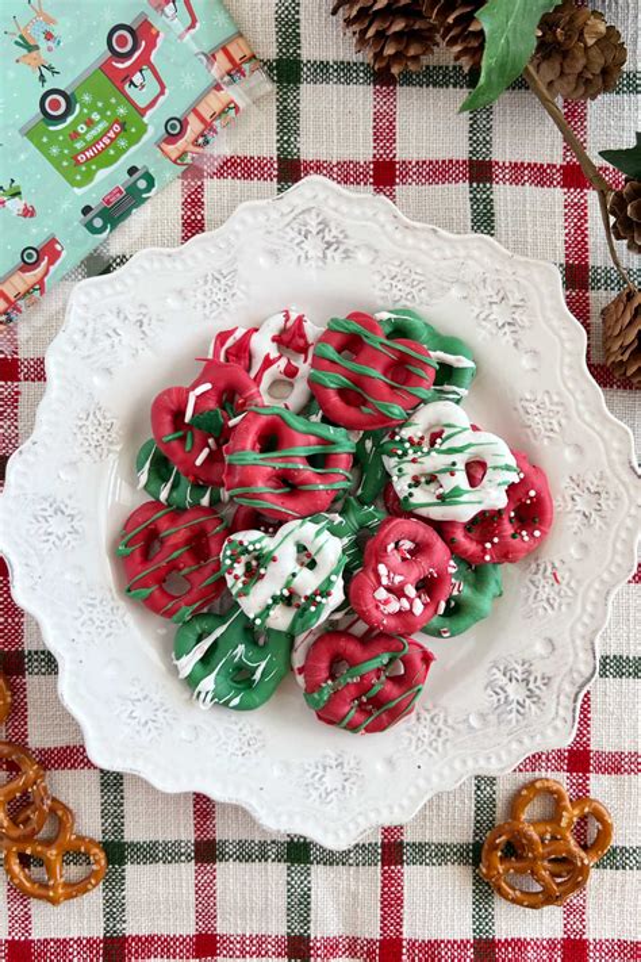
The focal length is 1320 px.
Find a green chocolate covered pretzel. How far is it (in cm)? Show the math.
Pixel: (230, 660)
Edges: (173, 644), (284, 675)
Apparent size = sqrt((284 - 173)**2 + (675 - 644)**2) = 115 px
Actual size ~ 4.6 cm
Distance = focal length * actual size / apparent size = 1320 * 4.6 / 115 = 52.8 cm
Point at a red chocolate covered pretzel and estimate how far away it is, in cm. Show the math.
Pixel: (364, 679)
Edges: (304, 686), (426, 673)
Apparent size = sqrt((426 - 304)**2 + (686 - 673)**2) = 123 px
Actual size ~ 4.8 cm
Distance = focal length * actual size / apparent size = 1320 * 4.8 / 123 = 51.5 cm
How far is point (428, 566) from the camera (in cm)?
50.6
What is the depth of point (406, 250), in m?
0.533
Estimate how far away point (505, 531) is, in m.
0.521
